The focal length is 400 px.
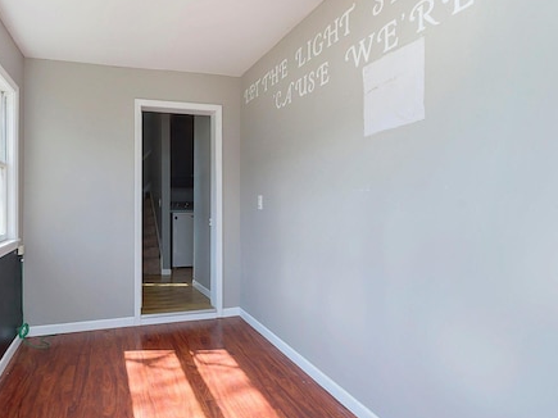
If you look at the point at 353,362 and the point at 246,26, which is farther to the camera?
the point at 246,26

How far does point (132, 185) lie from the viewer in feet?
12.1

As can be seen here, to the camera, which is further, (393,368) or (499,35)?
(393,368)

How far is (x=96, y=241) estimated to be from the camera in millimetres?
3595

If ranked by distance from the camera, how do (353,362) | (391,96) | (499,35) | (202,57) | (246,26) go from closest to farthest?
(499,35), (391,96), (353,362), (246,26), (202,57)

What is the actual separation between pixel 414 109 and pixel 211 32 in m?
1.81

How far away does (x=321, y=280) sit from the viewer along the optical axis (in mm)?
2693

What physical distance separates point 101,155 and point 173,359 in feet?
6.36

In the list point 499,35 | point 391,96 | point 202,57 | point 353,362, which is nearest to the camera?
point 499,35

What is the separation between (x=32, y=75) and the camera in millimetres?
3311

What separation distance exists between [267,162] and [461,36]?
2029 mm

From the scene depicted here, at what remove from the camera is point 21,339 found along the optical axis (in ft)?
10.6

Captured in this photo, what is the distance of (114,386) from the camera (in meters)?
2.58

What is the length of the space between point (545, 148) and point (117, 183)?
330 centimetres

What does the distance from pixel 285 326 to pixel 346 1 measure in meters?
2.34

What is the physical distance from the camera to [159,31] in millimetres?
2895

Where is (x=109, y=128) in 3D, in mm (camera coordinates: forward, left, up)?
(3589, 1603, 757)

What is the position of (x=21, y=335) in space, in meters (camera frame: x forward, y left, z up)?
(3.21, 2.17, -1.06)

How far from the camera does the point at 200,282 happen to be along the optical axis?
5134 millimetres

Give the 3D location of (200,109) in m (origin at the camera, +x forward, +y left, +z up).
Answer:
(3.94, 0.80, 1.01)

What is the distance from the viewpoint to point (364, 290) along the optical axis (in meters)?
2.26

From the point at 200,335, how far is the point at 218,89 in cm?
240

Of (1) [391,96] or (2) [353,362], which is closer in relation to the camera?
(1) [391,96]
